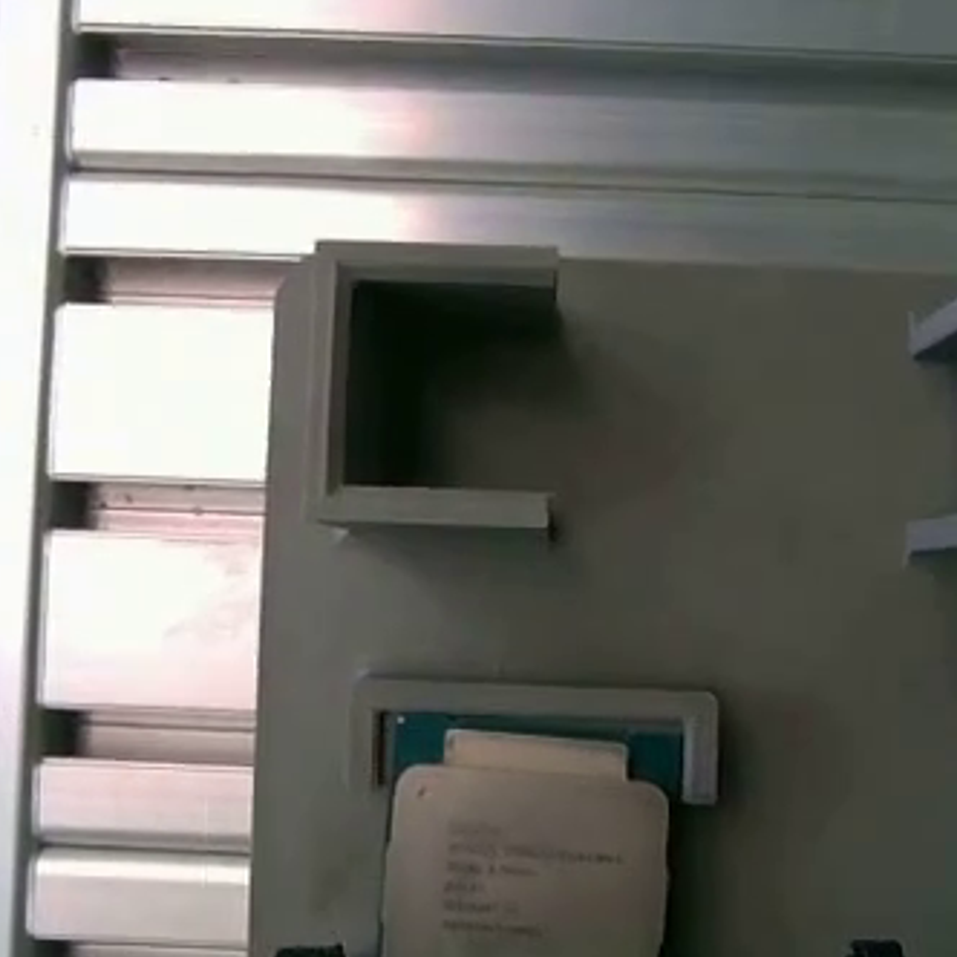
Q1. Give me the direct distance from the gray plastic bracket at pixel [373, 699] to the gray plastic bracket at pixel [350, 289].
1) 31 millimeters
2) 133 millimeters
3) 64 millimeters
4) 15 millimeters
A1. 3

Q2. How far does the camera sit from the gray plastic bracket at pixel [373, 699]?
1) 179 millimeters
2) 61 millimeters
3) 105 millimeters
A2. 1

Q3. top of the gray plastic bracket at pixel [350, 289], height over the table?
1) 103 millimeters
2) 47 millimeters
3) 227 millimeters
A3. 2

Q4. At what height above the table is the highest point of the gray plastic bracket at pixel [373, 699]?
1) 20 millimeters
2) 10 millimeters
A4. 1

